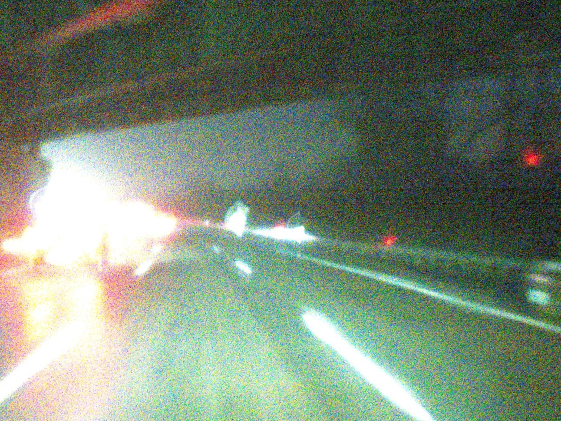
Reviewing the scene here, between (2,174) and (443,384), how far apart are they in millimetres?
22336

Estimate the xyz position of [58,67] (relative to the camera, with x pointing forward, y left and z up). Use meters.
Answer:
(23.72, 7.61, 4.69)

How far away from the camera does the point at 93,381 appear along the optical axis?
6570mm

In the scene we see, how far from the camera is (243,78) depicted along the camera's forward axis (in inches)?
814

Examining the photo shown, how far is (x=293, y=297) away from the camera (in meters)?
14.5

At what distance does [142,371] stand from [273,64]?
13.9 meters

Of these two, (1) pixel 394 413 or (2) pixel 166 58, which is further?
(2) pixel 166 58

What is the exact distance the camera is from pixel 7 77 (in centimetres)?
2785

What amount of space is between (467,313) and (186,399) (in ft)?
26.0

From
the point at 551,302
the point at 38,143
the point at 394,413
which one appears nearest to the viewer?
the point at 394,413

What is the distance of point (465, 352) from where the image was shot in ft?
28.5

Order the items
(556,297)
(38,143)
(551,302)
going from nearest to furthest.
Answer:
(551,302) < (556,297) < (38,143)

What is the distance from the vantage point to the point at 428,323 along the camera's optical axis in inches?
432

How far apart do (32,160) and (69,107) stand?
10.0 feet

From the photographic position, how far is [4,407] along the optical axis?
556cm

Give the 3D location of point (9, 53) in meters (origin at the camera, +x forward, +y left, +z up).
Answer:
(18.24, 7.19, 3.96)

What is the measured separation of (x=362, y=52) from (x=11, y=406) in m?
13.6

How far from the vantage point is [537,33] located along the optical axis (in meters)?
13.2

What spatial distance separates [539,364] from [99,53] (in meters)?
15.5

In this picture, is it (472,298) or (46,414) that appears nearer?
(46,414)

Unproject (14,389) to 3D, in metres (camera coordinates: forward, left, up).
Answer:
(6.29, 2.45, -1.57)

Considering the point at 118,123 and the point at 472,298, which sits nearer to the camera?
the point at 472,298

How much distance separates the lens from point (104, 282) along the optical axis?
18.1 m
